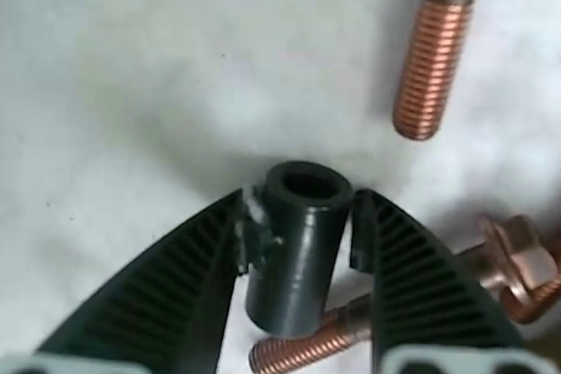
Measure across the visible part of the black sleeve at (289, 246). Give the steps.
True size ≈ 3.9 cm
Opposite edges: (268, 333), (311, 162)
Size in the image = √((311 - 268)² + (333 - 162)²) = 176 px
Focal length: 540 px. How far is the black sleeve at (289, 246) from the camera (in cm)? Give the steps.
Depth = focal length · true size / size in the image = 540 · 3.9 / 176 = 12.0 cm
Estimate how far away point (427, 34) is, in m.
0.097
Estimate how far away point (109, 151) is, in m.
0.114
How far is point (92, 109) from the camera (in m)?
0.110
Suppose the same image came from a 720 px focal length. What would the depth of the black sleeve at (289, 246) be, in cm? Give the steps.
Depth = focal length · true size / size in the image = 720 · 3.9 / 176 = 16.0 cm
